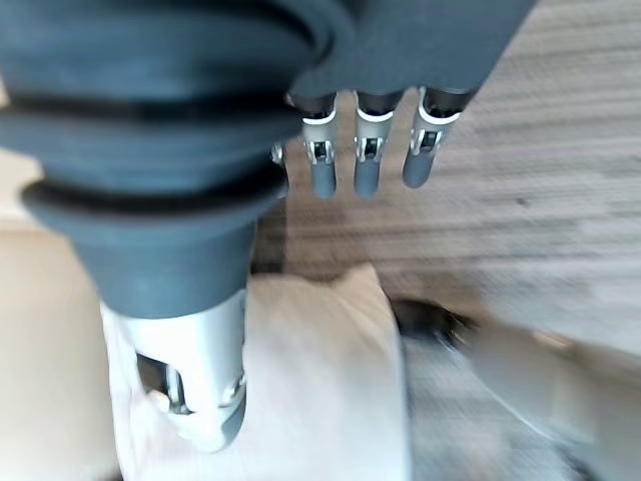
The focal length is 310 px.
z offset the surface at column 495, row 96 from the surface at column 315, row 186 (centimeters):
31
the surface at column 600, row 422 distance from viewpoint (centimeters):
20
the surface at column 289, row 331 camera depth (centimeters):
27
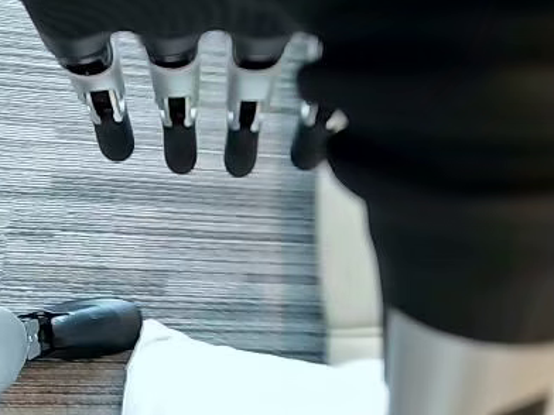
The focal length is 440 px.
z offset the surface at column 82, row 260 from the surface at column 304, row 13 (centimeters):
49
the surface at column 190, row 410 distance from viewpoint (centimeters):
32
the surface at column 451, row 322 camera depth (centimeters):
7
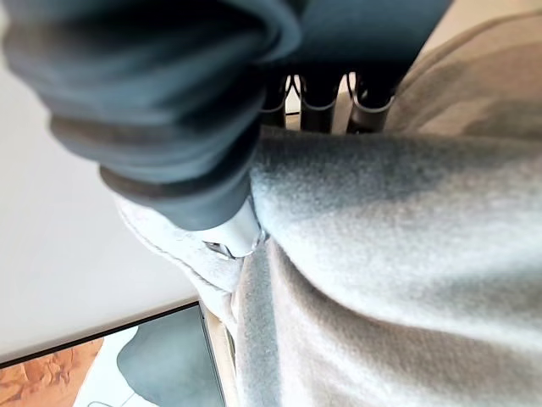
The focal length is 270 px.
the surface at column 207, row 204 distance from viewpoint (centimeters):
8
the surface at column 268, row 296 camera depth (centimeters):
13
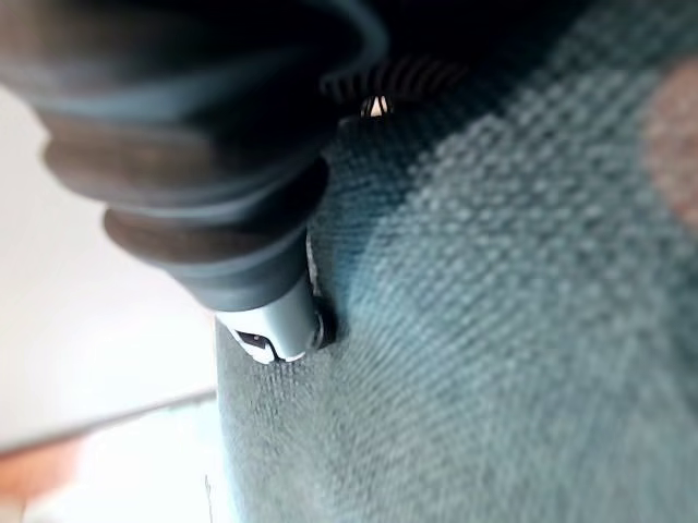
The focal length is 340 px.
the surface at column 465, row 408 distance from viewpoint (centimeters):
8
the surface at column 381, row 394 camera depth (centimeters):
10
